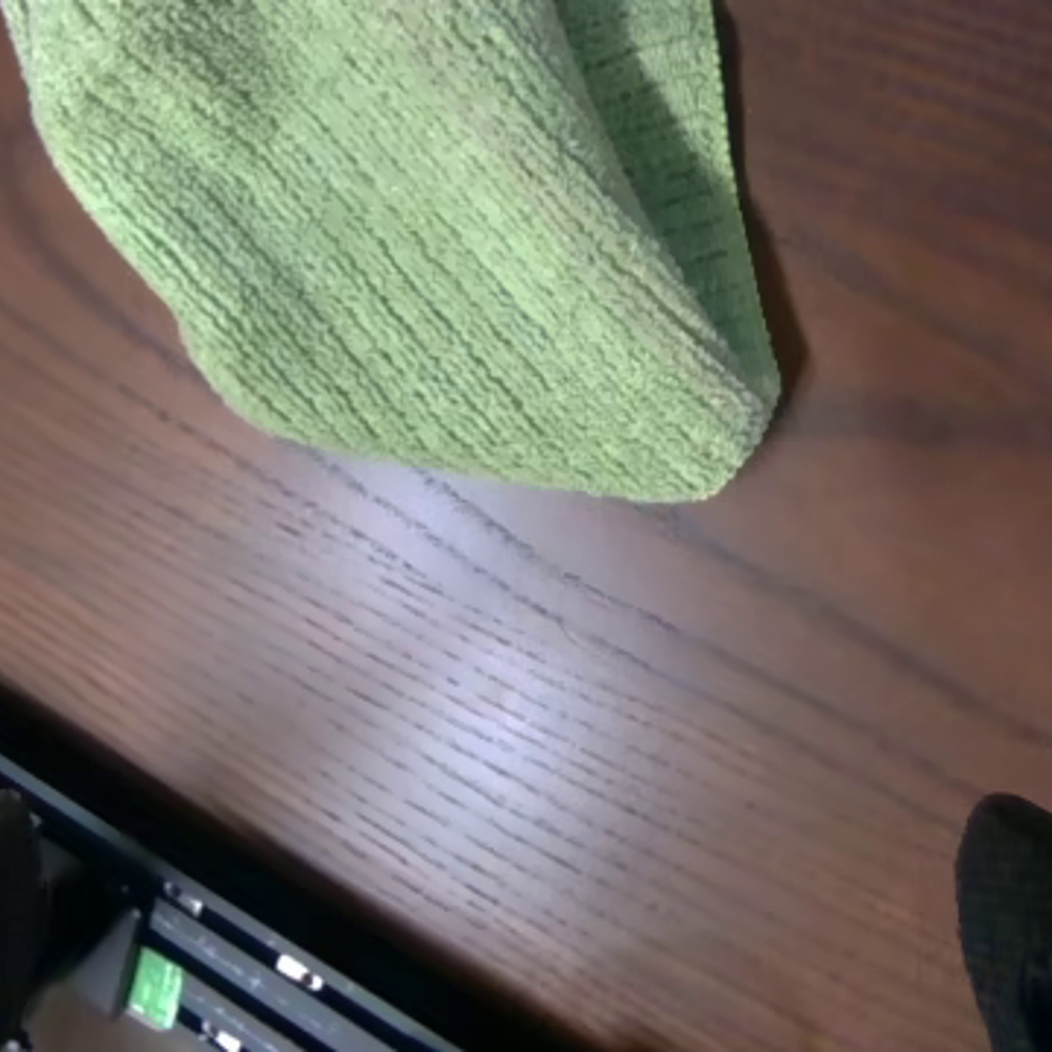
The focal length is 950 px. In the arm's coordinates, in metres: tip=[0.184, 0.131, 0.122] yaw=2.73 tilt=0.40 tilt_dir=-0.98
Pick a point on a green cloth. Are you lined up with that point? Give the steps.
Green cloth: at (407, 185)
Where the gripper would land: (686, 556)
Error right in the picture ≈ -0.057 m
Error up in the picture ≈ 0.080 m
Picture right, in the arm's axes = (cos(yaw), sin(yaw)) = (cos(2.73), sin(2.73)) = (-0.916, 0.400)
Picture up, in the arm's axes = (-sin(yaw), cos(yaw)) = (-0.400, -0.916)
Move = error right * picture right + error up * picture up = -0.057 * (-0.916, 0.400) + 0.080 * (-0.400, -0.916) = (0.020, -0.096) m
New position = tip + move = (0.184, 0.131) + (0.020, -0.096) = (0.204, 0.035) m
Length of the move = sqrt(0.020^2 + (-0.096)^2) = 0.098 m
Lined up (within 0.02 m)? 0.098 >= 0.02, so no
